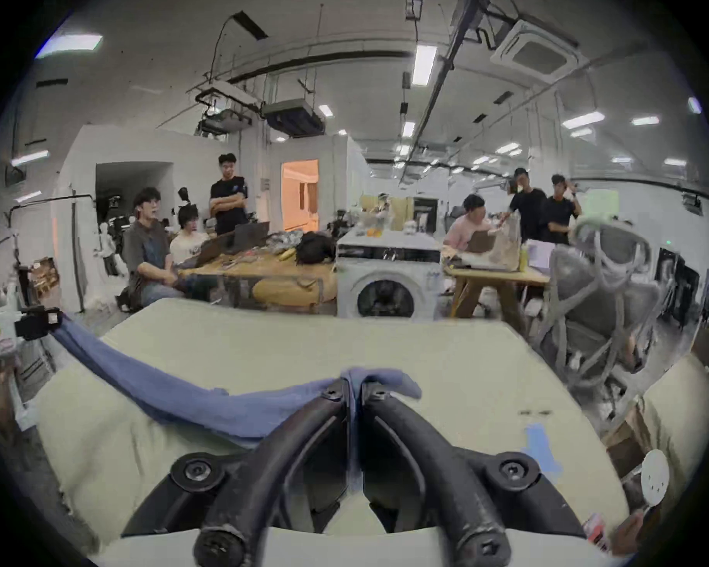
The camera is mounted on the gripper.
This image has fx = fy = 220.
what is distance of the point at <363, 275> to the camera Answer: 1.22 m
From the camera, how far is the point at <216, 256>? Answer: 1.27 m
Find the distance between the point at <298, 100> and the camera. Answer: 3.65 m
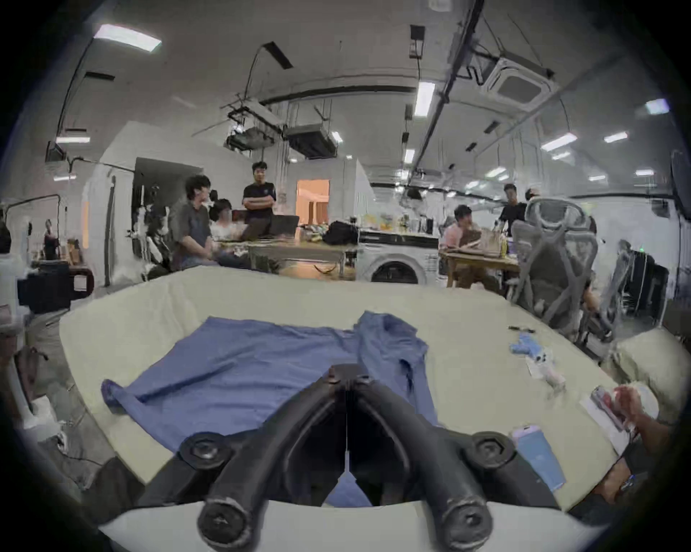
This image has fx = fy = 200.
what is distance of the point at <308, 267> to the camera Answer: 1.99 m
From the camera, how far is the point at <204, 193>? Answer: 1.44 m
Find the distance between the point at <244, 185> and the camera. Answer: 5.22 m
